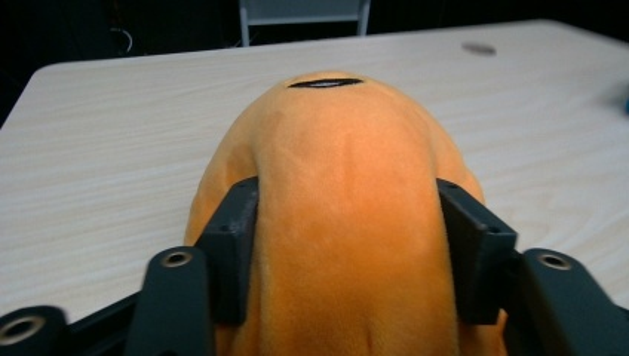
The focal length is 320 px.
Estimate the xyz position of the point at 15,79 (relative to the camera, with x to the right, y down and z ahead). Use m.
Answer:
(-1.128, -0.373, 1.208)

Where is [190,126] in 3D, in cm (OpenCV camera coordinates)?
(-10.8, -4.5, 28.1)

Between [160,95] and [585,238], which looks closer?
[585,238]

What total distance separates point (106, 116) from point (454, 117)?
1.067 ft

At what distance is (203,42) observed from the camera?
1590 mm

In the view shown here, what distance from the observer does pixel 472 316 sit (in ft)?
0.244

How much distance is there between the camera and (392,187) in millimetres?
79

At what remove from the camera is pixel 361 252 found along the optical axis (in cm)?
7.3

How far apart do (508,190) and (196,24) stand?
65.24 inches

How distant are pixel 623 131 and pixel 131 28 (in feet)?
6.142

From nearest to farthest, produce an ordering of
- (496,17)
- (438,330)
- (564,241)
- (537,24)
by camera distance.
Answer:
(438,330), (564,241), (537,24), (496,17)

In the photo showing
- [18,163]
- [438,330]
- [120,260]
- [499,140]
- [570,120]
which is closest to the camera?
[438,330]

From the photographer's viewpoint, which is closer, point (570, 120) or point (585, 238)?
point (585, 238)

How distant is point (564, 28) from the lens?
0.562 m

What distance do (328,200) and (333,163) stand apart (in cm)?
1.0

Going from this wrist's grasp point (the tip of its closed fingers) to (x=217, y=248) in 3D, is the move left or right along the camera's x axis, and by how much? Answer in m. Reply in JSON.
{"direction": "left", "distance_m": 0.030}

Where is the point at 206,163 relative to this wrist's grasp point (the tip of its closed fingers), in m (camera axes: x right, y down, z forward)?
(-0.091, -0.018, 0.131)

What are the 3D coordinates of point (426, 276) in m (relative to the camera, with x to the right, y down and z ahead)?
(0.025, 0.022, 0.073)

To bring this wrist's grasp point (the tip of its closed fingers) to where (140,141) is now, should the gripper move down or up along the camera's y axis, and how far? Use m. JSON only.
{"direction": "up", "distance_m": 0.037}

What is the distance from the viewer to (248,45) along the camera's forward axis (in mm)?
1908

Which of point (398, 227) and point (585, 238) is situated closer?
point (398, 227)

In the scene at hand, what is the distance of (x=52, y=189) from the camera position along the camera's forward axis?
0.717 ft

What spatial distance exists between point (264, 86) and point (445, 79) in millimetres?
212

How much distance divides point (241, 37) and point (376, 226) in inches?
80.16

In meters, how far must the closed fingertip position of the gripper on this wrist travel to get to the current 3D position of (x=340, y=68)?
0.306

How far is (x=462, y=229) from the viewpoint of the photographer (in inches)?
3.03

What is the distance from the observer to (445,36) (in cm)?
49.9
